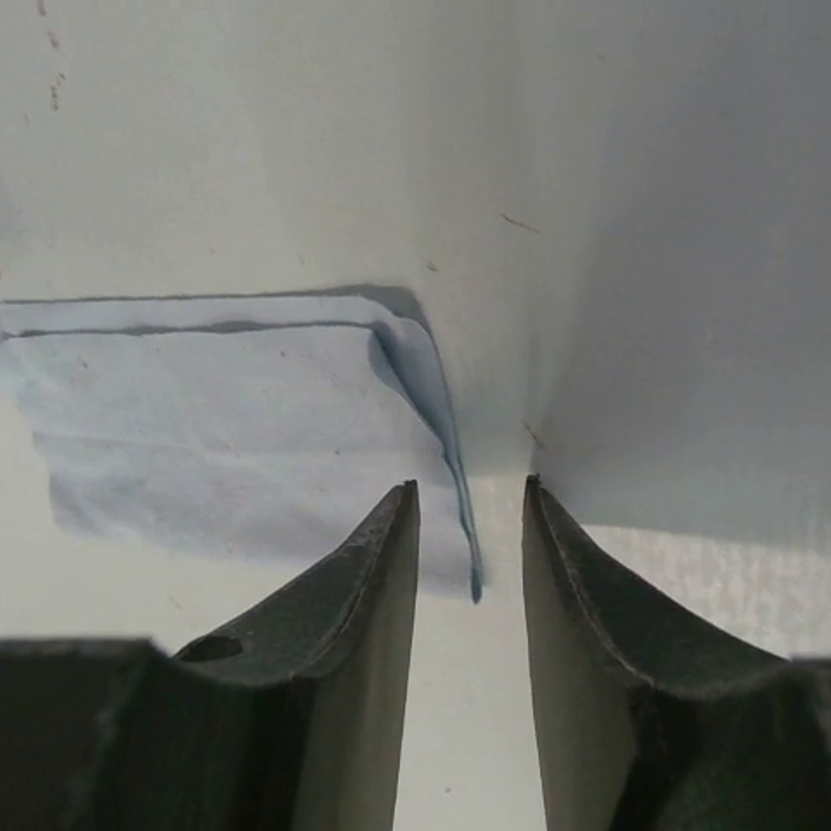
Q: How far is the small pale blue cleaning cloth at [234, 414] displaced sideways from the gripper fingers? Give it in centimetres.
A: I'd say 5.5cm to the left.
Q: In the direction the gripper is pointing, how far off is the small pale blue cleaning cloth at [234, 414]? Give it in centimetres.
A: 3.0cm ahead.
